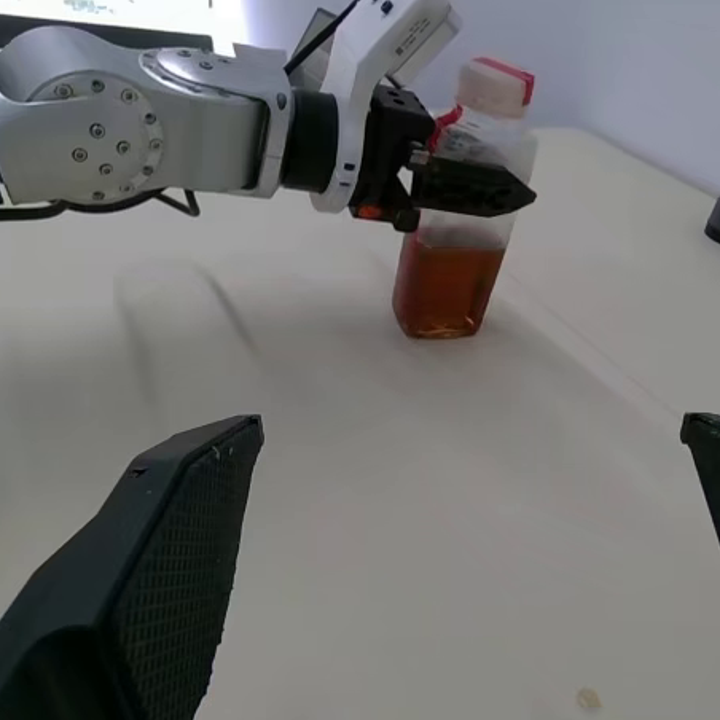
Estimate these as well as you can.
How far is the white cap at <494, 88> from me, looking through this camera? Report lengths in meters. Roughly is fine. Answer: 0.32 m.
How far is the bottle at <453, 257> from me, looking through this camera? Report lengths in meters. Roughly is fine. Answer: 0.38 m.
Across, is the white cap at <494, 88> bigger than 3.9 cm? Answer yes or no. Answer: No.
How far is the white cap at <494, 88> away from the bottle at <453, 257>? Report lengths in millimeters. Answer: 96 mm.
